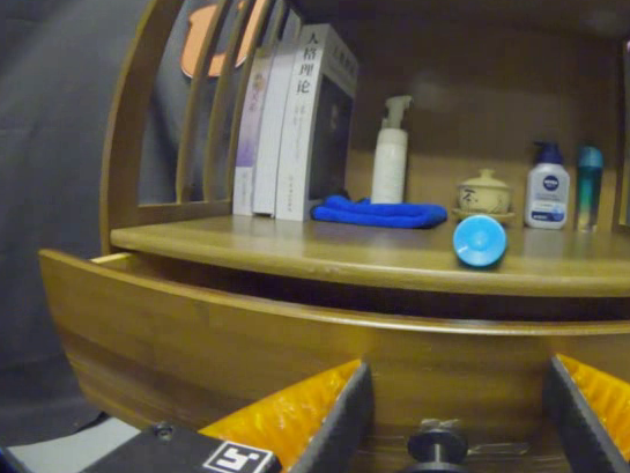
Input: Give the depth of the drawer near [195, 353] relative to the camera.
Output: 19.3 centimeters
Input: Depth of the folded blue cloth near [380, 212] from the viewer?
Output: 41.4 centimeters
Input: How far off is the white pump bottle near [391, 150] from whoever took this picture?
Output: 49.3 centimeters
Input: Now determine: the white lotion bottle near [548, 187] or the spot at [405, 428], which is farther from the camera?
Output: the white lotion bottle near [548, 187]
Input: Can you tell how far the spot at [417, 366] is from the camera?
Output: 15.0 centimeters
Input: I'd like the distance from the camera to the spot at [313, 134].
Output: 42.5 centimeters
